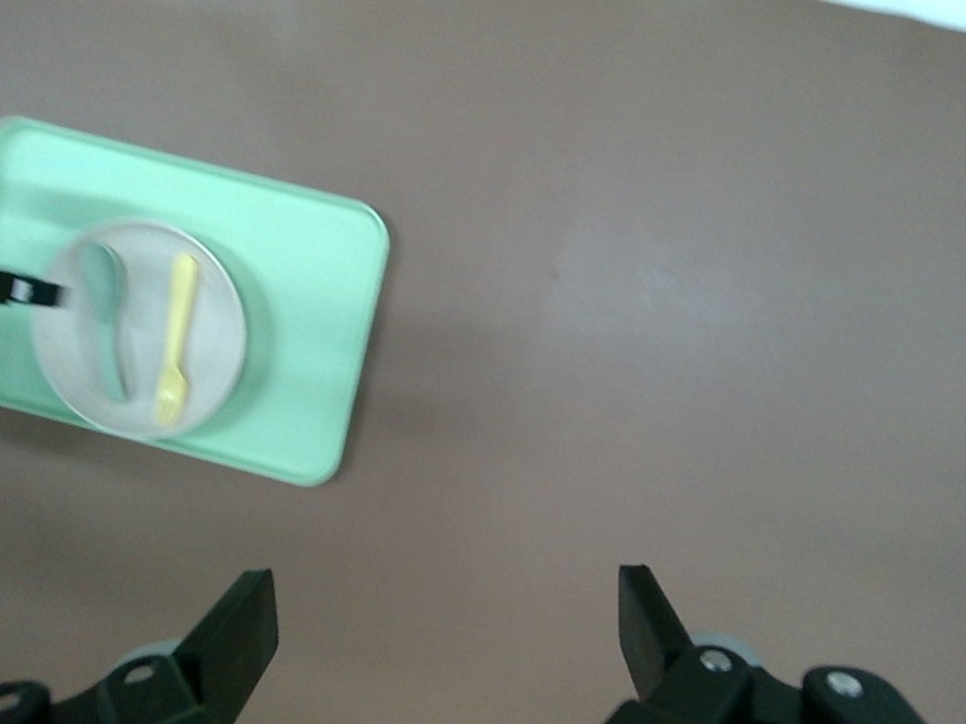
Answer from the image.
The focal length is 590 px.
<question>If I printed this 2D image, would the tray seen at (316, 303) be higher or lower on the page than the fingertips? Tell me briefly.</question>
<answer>The tray seen at (316, 303) is higher in the 2D image.</answer>
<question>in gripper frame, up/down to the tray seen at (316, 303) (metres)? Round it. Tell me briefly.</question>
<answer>The tray seen at (316, 303) is 0.07 m up.</answer>
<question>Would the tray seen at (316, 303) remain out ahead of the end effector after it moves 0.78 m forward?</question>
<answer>no</answer>
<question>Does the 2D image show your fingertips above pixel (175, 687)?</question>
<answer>Yes.</answer>
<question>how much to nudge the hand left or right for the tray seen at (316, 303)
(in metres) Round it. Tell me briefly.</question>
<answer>Probably 0.14 m left.</answer>
